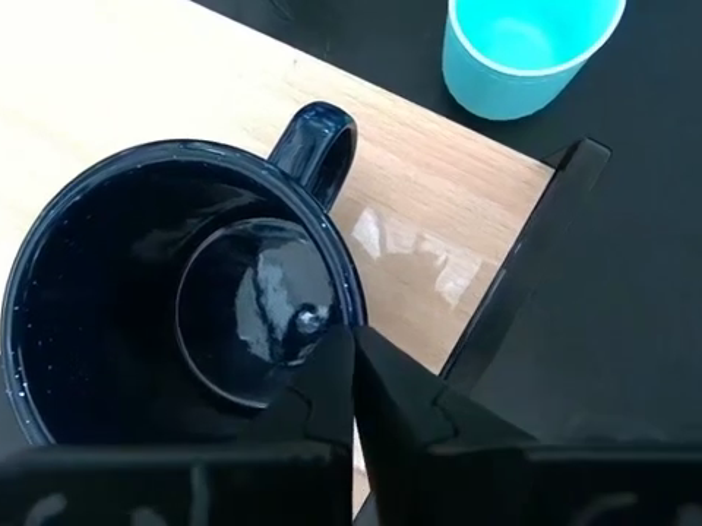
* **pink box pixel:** no pink box in this image
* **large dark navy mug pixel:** (177,304)
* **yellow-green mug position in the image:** not visible
